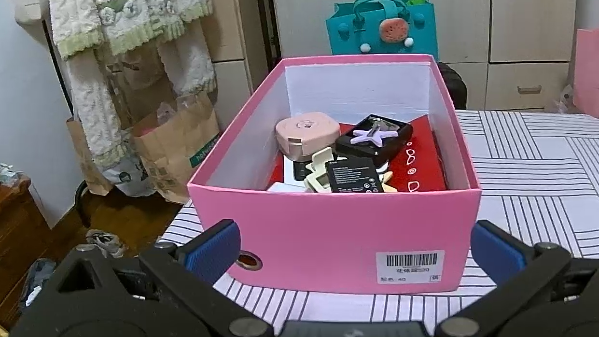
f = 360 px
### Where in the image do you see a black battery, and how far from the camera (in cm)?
[352, 175], 34.8 cm

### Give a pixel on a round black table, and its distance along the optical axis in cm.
I can't tell, because I don't see any round black table.

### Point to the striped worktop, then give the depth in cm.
[564, 178], 38.1 cm

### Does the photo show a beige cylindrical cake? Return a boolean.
false

